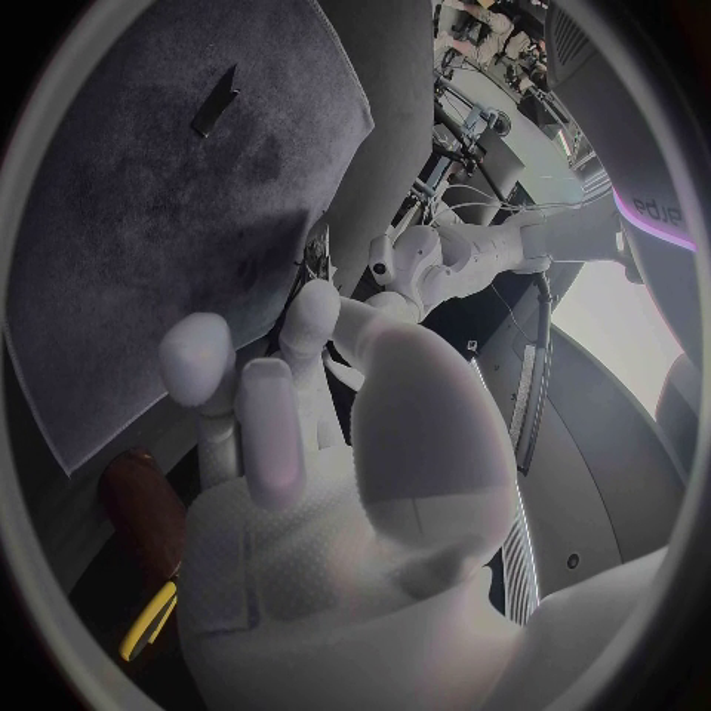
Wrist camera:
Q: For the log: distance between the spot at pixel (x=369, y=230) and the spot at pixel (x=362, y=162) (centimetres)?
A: 23.1 cm
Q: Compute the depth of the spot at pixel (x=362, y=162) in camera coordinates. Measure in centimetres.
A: 25.2 cm
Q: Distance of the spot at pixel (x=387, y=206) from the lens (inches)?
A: 18.9 in
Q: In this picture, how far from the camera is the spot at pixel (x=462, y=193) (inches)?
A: 41.7 in
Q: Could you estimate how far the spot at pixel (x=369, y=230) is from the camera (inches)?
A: 18.9 in
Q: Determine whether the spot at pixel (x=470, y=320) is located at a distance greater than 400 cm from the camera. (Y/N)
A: N
